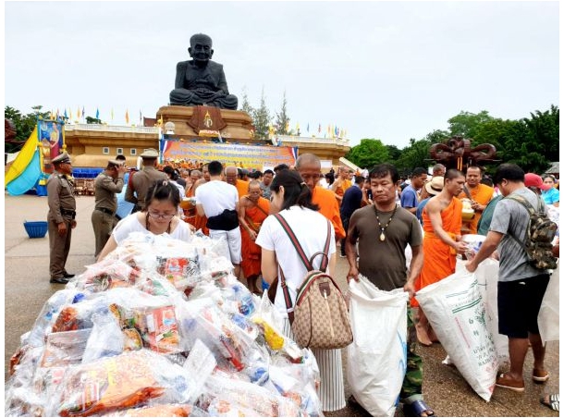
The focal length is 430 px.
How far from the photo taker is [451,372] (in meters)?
3.21

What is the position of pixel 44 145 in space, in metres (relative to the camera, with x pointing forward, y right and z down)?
(15.81, -8.74, -2.33)

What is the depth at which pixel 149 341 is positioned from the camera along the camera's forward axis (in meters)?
1.67

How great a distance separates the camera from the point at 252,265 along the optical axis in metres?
5.11

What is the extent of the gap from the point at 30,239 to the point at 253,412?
28.7 ft

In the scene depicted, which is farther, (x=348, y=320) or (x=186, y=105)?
(x=186, y=105)

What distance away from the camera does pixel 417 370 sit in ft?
8.61

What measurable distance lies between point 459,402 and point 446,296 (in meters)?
0.69

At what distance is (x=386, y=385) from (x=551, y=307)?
1327mm

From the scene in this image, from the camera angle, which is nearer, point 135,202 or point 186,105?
point 135,202

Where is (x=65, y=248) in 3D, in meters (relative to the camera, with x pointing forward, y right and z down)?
(5.47, -2.76, 0.50)

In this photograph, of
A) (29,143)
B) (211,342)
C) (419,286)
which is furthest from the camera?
(29,143)

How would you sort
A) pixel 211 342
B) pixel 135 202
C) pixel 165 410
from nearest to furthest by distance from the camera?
pixel 165 410 → pixel 211 342 → pixel 135 202

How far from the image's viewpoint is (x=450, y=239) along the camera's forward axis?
11.7 feet

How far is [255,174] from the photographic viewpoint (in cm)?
852

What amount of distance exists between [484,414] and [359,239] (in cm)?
132

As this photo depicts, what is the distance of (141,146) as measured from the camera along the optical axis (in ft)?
82.0

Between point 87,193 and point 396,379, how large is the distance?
21293mm

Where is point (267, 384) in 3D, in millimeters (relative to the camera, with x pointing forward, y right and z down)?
(1736, -58, 709)

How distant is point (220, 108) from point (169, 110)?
292cm

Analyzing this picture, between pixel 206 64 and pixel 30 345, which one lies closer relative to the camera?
pixel 30 345

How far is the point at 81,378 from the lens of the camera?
4.71ft

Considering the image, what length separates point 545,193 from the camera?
770 centimetres
